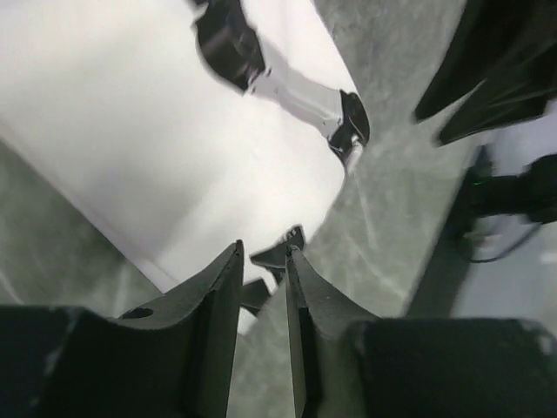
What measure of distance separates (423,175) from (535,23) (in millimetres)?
252

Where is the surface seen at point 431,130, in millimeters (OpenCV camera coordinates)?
(211, -111, 464)

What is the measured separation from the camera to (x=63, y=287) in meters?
0.182

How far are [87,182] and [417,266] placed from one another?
388mm

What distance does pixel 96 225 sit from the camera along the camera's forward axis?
0.633ft

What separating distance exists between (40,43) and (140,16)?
0.055 metres

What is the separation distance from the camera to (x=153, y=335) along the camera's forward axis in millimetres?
48

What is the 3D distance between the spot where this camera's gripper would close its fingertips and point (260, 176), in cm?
10.0

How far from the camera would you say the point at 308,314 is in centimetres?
7.5

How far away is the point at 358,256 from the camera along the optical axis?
1.163 feet

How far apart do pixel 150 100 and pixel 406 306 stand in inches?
14.47

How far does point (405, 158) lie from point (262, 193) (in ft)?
0.819

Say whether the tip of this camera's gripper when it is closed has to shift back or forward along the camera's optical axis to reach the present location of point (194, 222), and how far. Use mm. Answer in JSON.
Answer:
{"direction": "forward", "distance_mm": 66}

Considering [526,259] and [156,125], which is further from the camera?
[526,259]

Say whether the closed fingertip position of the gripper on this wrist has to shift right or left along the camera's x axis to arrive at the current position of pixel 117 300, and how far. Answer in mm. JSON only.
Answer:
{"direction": "left", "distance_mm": 89}

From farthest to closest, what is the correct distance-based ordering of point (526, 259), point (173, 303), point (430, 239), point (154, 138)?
point (526, 259) > point (430, 239) > point (154, 138) > point (173, 303)

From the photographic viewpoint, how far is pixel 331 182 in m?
0.291

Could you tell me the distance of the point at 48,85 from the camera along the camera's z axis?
177mm

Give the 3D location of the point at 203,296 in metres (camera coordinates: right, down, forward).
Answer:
(-0.019, 0.022, 0.087)

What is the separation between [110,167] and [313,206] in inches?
5.85

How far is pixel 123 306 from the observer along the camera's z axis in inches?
7.97

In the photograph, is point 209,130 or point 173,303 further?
point 209,130

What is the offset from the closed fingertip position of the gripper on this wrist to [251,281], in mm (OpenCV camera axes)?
(-12, 32, 90)

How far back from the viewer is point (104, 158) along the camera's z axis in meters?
0.192

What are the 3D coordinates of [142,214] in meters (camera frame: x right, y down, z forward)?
(-0.082, 0.002, 0.206)

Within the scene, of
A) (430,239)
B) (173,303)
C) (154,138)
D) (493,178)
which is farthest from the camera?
(493,178)

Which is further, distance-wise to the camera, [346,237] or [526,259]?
[526,259]
